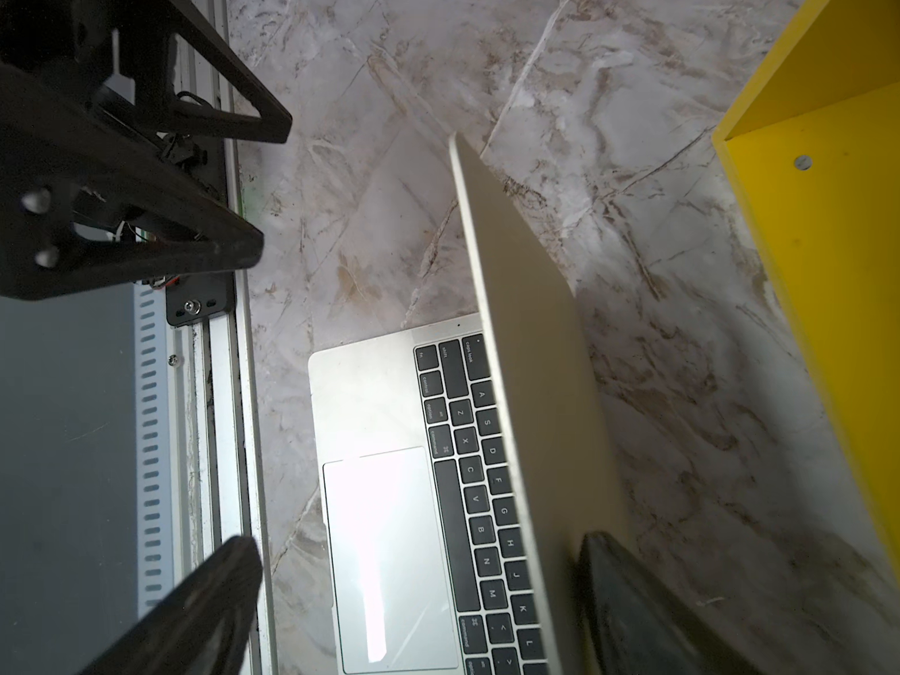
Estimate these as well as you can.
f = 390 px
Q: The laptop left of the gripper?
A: no
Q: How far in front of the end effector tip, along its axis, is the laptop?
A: Looks like 14.3 cm.
